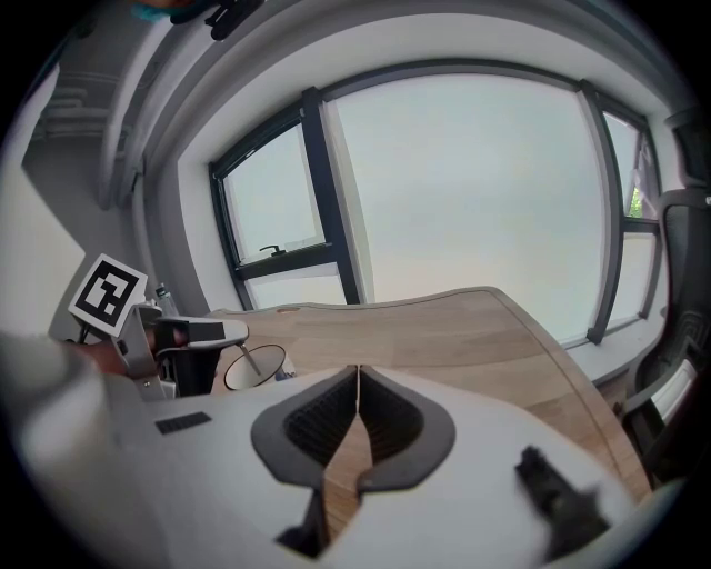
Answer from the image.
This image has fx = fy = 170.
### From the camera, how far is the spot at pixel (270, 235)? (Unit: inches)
It's roughly 39.5 in from the lens.

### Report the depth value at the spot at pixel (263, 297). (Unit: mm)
The camera is 1187 mm from the spot at pixel (263, 297).

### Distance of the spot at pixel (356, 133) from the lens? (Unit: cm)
Its depth is about 67.9 cm.

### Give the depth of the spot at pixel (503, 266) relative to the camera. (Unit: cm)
The camera is 67.8 cm from the spot at pixel (503, 266).

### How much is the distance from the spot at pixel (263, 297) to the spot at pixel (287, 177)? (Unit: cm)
Just about 86.2 cm.

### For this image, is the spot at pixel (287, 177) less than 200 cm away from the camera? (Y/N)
Y

